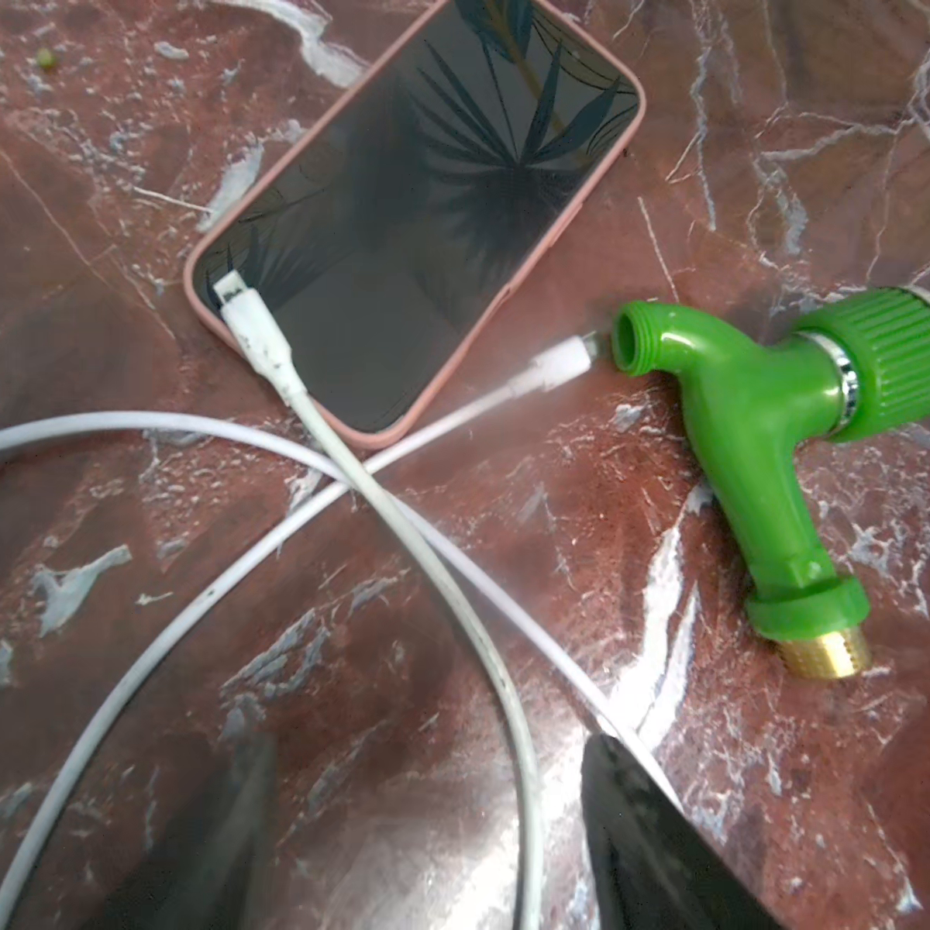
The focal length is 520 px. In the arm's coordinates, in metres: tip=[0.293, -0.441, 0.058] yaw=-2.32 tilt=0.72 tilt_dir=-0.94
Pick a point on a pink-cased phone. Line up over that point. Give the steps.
Pink-cased phone: pixel (372, 440)
Spot straight below the gripper: (398, 709)
Offset right in the image ≈ -0.008 m
Offset up in the image ≈ 0.065 m
Image right, in the arm's axes = (cos(yaw), sin(yaw)) = (cos(-2.32), sin(-2.32)) = (-0.681, -0.732)
Image up, in the arm's axes = (-sin(yaw), cos(yaw)) = (0.732, -0.681)
Move = offset right * image right + offset up * image up = -0.008 * (-0.681, -0.732) + 0.065 * (0.732, -0.681) = (0.053, -0.038) m
Goal = tip + move = (0.293, -0.441) + (0.053, -0.038) = (0.346, -0.479) m
Length of the move = sqrt(0.053^2 + (-0.038)^2) = 0.065 m
Lined up before the move (within 0.02 m)? 0.065 >= 0.02, so no
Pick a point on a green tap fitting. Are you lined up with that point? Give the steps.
Green tap fitting: pixel (868, 366)
Spot straight below the gripper: (398, 709)
Offset right in the image ≈ 0.120 m
Offset up in the image ≈ 0.081 m
Image right, in the arm's axes = (cos(yaw), sin(yaw)) = (cos(-2.32), sin(-2.32)) = (-0.681, -0.732)
Image up, in the arm's axes = (-sin(yaw), cos(yaw)) = (0.732, -0.681)
Move = offset right * image right + offset up * image up = 0.120 * (-0.681, -0.732) + 0.081 * (0.732, -0.681) = (-0.022, -0.143) m
Goal = tip + move = (0.293, -0.441) + (-0.022, -0.143) = (0.271, -0.584) m
Length of the move = sqrt((-0.022)^2 + (-0.143)^2) = 0.145 m
Lined up (within 0.02 m)? 0.145 >= 0.02, so no
